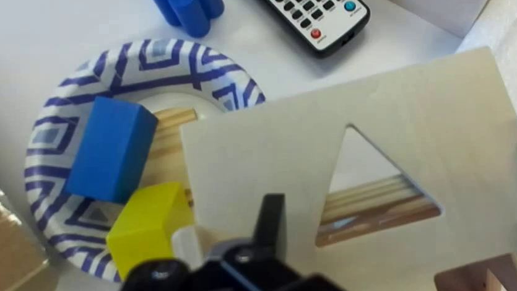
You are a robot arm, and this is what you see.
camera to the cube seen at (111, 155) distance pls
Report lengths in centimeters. Approximately 26.1 cm.
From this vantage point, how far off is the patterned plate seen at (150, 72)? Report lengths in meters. Approximately 0.295 m.
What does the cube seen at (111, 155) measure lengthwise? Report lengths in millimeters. Approximately 59 mm.
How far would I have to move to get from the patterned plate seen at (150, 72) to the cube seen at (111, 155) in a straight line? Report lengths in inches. Approximately 2.6 in.
